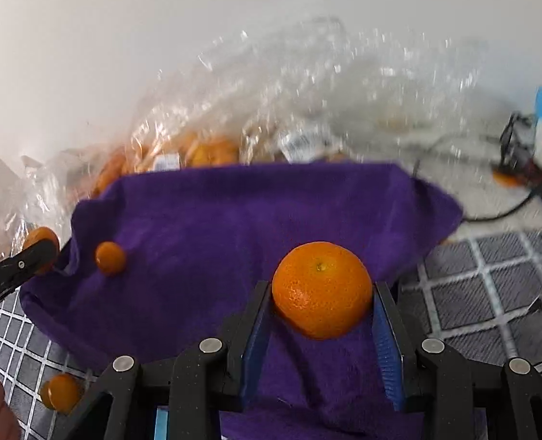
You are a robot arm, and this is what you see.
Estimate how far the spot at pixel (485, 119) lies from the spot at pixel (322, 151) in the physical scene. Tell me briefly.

roughly 25cm

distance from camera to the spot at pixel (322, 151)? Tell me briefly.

Its depth is about 27cm.

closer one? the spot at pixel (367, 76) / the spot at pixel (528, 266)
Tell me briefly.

The spot at pixel (528, 266) is nearer.

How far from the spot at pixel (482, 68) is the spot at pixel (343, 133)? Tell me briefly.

roughly 23cm

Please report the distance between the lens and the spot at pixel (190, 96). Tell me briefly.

Estimated at 35cm.

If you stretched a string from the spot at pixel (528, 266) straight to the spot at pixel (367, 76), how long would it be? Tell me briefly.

Approximately 24cm.

